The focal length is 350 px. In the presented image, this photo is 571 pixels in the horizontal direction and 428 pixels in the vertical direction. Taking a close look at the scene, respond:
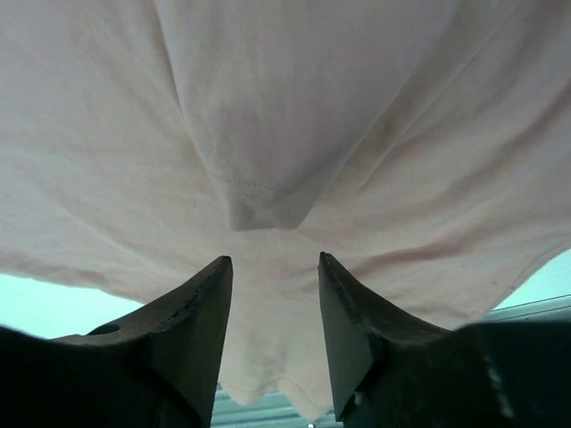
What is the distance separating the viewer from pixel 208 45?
0.479 ft

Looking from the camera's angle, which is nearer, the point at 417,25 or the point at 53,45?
the point at 417,25

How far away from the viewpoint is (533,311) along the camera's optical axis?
234mm

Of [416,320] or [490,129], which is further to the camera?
[490,129]

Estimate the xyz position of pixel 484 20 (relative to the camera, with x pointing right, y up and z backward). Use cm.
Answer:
(7.5, 7.5, -13.3)

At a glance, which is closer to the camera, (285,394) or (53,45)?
(53,45)

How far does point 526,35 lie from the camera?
5.23 inches

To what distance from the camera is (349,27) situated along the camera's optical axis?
138 millimetres

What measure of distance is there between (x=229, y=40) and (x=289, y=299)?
6.74 inches

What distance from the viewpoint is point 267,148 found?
15.1cm

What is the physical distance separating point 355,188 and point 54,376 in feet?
0.54

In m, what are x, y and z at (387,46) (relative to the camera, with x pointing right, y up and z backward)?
(0.040, 0.068, -0.141)

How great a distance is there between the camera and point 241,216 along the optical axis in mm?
163

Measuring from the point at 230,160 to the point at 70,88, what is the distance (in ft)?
0.34

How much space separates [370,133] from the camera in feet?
0.55

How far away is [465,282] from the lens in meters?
0.21

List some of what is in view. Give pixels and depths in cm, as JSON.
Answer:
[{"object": "t-shirt", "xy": [265, 201], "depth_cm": 15.8}]

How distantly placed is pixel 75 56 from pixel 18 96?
4.9cm
